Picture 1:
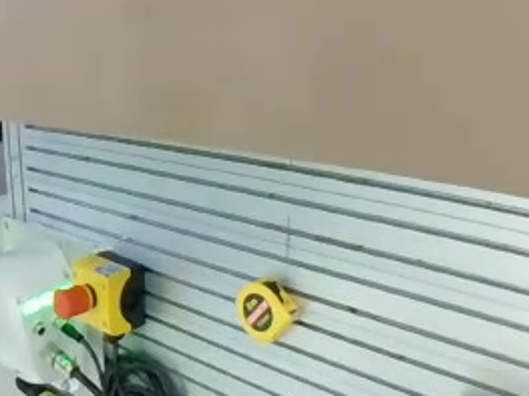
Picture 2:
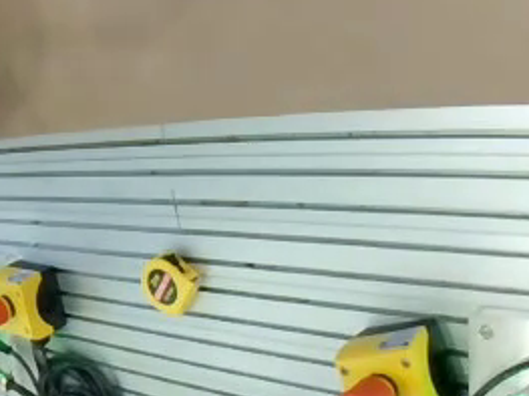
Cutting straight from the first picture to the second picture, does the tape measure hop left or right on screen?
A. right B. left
B.
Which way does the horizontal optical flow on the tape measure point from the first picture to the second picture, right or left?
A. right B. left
B.
